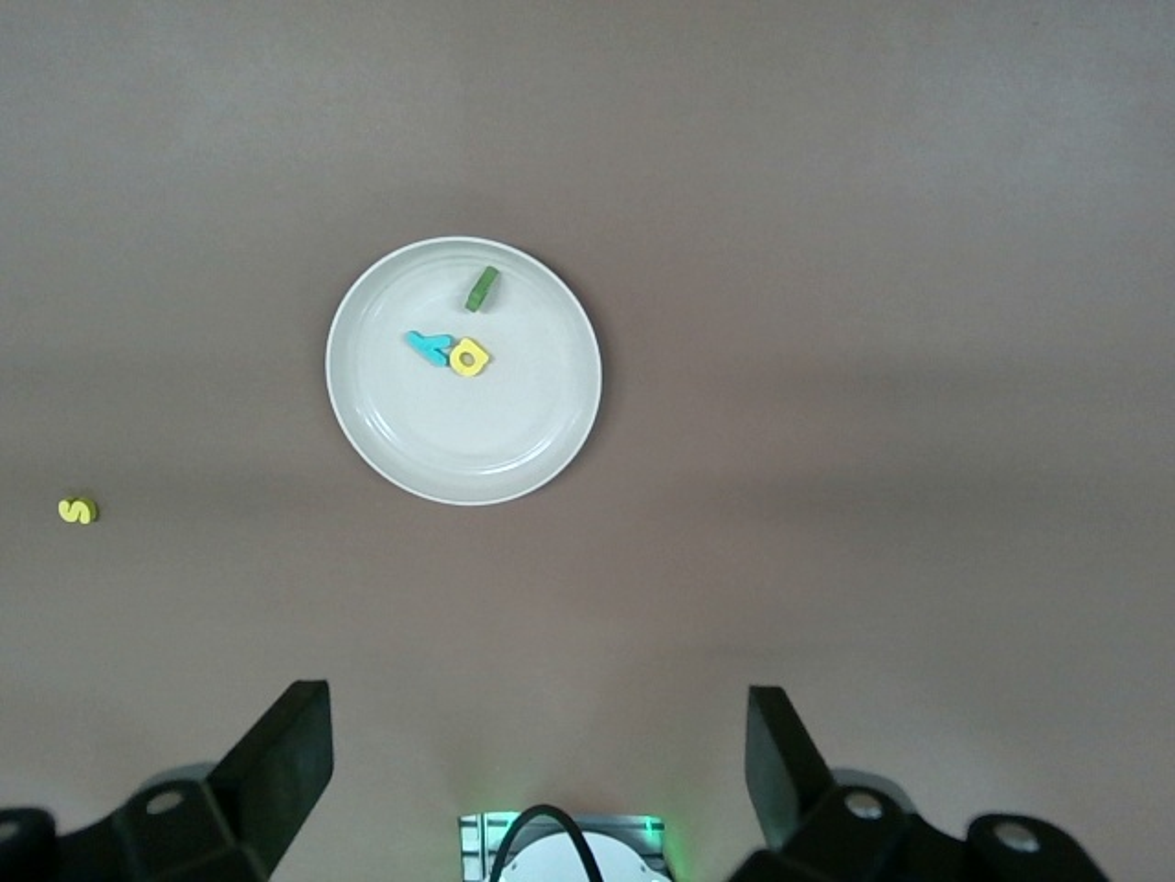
To fit around the plate, the fingers should spread 198 mm.
The camera is separated from the plate by 549 mm.
